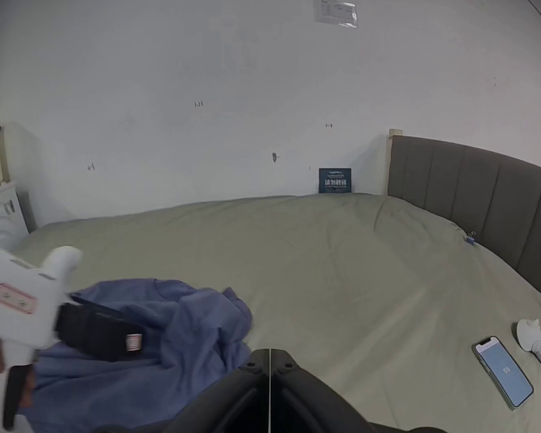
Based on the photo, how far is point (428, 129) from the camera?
1.105 m

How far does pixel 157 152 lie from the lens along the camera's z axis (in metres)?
1.026

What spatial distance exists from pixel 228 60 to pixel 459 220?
1.137 meters

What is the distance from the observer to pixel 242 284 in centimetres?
44.7

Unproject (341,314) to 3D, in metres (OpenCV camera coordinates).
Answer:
(0.122, 0.165, 0.355)

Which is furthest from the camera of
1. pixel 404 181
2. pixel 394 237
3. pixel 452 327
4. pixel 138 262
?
pixel 404 181

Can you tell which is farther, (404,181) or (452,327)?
(404,181)

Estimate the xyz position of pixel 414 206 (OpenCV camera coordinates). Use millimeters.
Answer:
(604, -62, 854)

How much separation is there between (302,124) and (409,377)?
3.496 ft

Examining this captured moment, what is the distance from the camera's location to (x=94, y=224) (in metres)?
0.884

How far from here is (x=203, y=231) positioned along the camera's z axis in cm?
71.2

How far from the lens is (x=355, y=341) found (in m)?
0.301

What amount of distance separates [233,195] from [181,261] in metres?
0.634

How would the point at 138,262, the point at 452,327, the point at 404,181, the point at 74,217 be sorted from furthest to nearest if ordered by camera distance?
the point at 74,217 > the point at 404,181 > the point at 138,262 > the point at 452,327

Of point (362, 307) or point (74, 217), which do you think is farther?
point (74, 217)

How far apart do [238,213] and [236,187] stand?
0.304 m

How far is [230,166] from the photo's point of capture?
109.2cm

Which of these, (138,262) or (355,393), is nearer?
(355,393)

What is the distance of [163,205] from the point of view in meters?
1.110

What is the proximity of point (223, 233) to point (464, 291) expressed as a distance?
65.4 centimetres

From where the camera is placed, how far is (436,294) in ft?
1.210

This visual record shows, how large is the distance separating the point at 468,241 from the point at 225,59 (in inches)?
46.60

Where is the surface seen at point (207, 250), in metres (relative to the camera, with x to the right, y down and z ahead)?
(-0.168, 0.087, 0.594)
